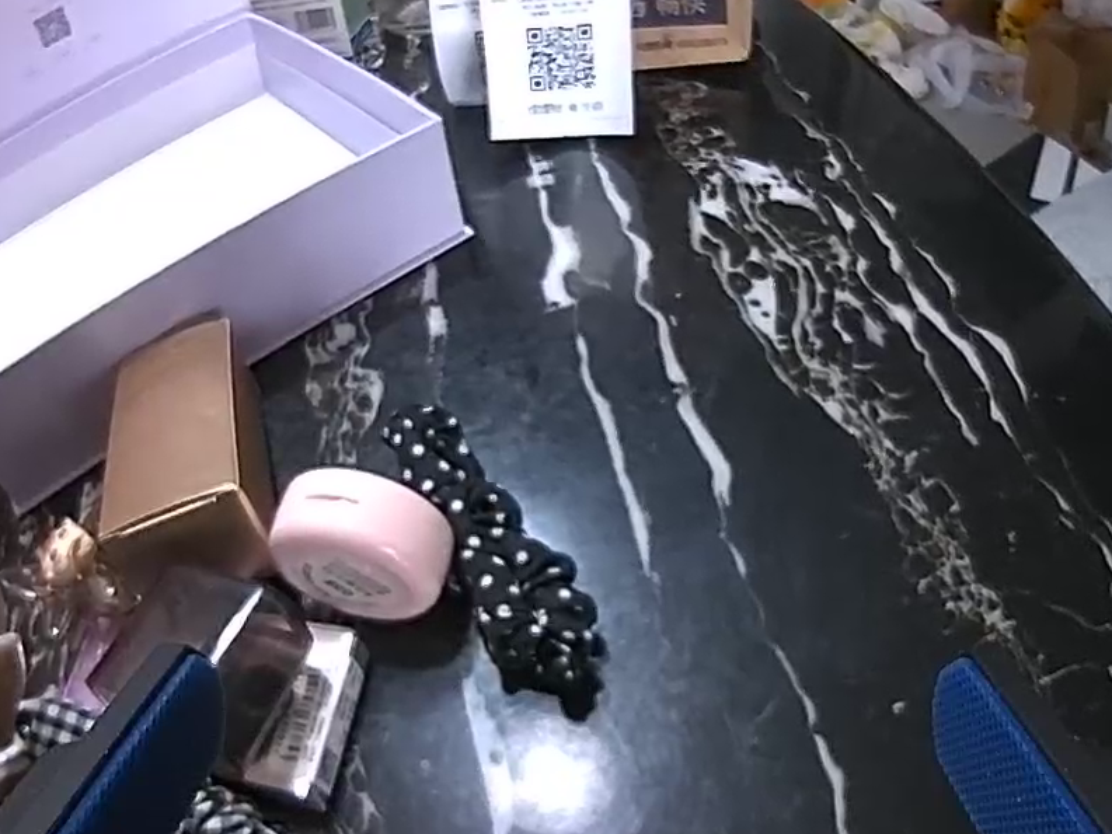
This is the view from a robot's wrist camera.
Prompt: between the pink round case near (361, 547) and the black marble table near (736, 422) which is further from camera
Response: black marble table

Prompt: how wide would u say the pink round case near (361, 547) is
[cm] Number only.
Response: 4.9

Prompt: Any idea how far the black marble table near (736, 422) is from the pink round case near (361, 547) in cm? Number only.
Response: 13.3

